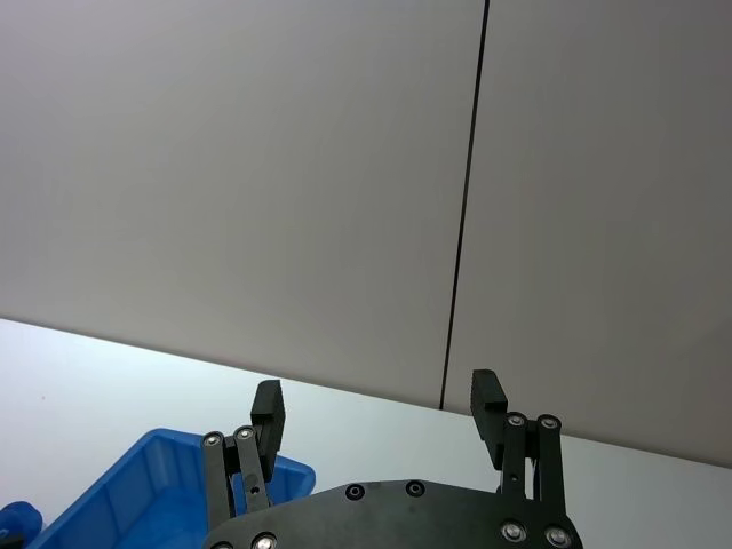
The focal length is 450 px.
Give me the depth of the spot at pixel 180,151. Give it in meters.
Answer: 0.547 m
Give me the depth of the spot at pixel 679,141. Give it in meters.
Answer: 0.396 m
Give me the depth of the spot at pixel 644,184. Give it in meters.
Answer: 0.417 m
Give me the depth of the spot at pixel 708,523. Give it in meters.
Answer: 0.439 m
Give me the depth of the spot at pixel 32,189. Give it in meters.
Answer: 0.633 m
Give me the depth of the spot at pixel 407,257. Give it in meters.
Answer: 0.516 m
